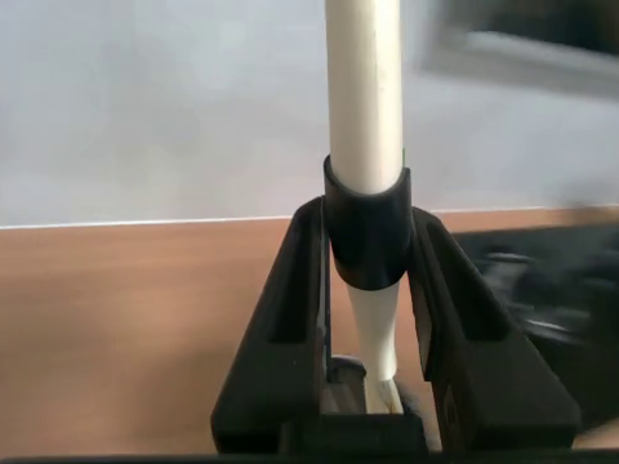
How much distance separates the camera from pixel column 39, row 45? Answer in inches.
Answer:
Maybe 19.8 inches.
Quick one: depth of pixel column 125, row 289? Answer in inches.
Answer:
That's 22.8 inches.
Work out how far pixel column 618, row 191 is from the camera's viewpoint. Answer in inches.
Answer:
Pixel column 618, row 191 sits about 41.2 inches away.
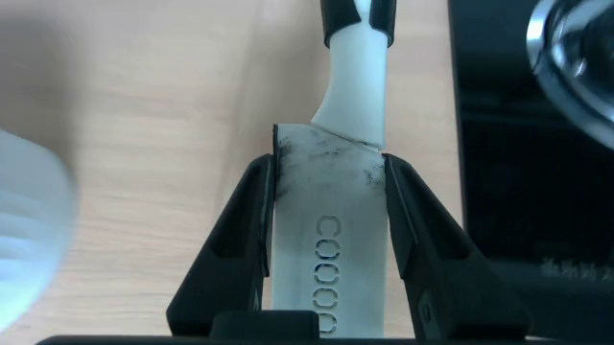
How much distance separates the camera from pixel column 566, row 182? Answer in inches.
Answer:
Maybe 10.1 inches.
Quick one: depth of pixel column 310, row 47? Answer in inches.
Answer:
That's 12.1 inches.
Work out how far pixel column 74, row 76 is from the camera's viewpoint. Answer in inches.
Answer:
Pixel column 74, row 76 sits about 12.3 inches away.
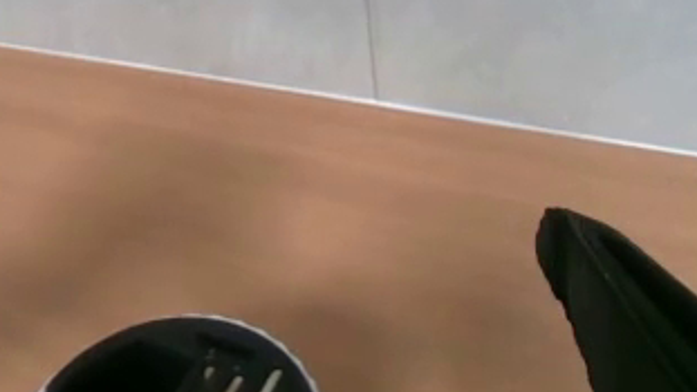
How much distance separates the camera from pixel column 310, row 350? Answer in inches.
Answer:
Maybe 23.0 inches.
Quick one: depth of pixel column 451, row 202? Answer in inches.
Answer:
That's 25.4 inches.
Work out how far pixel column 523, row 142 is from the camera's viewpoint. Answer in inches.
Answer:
Pixel column 523, row 142 sits about 26.5 inches away.
